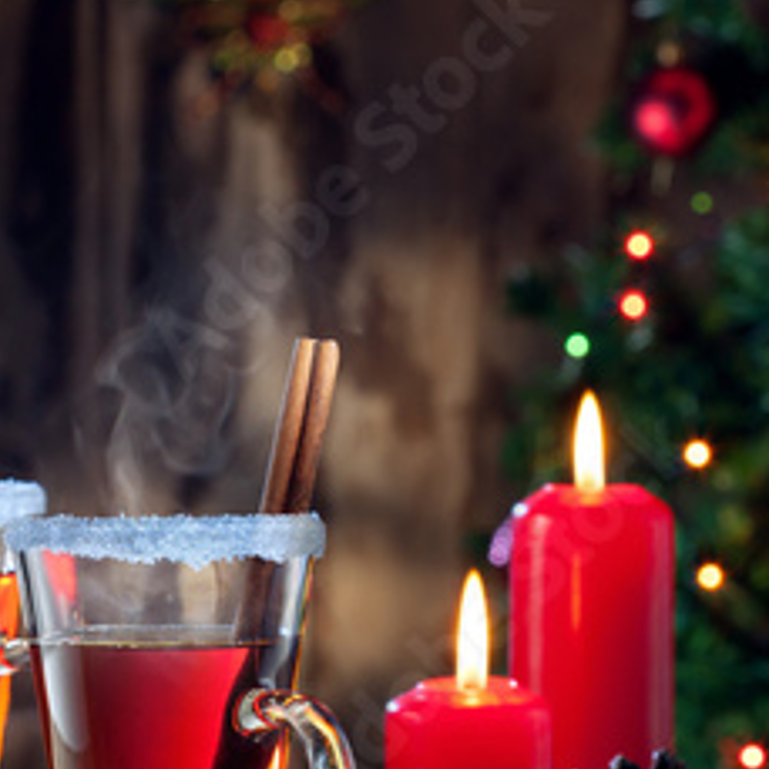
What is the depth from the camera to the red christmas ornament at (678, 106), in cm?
240.0
